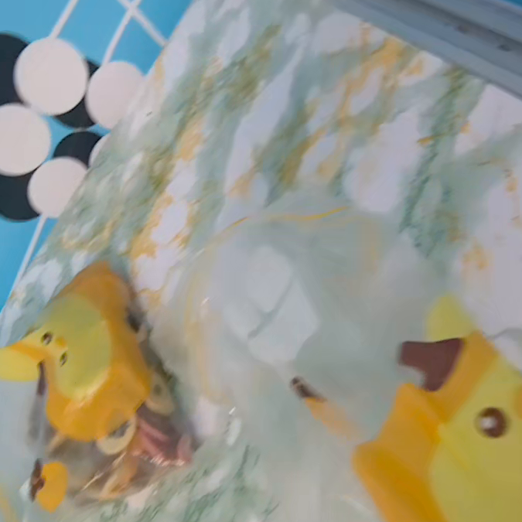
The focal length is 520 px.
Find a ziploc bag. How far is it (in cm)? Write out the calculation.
Pixel: (60, 410)
Edges: (24, 336), (117, 498)
Span in pixels = sqrt((117 - 24)**2 + (498 - 336)**2) = 187 px
Real span ~ 11.7 cm
Distance from the camera = focal length * real span / span in pixels = 520 * 11.7 / 187 = 32.5 cm
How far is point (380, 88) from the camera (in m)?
0.300
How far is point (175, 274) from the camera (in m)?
0.359
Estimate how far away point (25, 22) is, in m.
0.397
